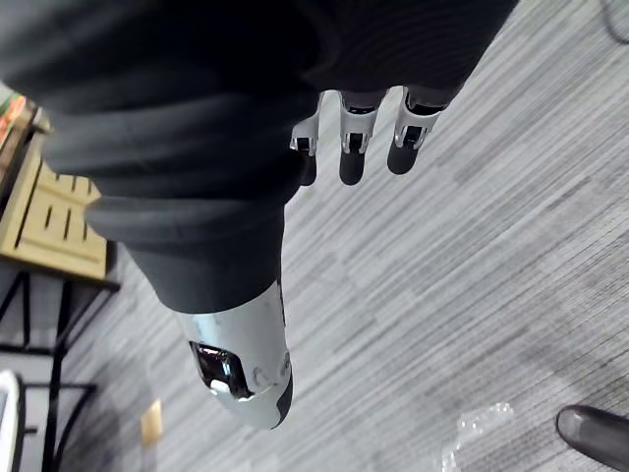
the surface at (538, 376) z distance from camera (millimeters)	510
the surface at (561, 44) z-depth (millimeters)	695
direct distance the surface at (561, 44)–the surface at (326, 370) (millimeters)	967
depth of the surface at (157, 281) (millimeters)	76
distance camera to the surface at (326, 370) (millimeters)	753
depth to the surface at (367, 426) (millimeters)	646
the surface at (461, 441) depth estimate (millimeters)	539
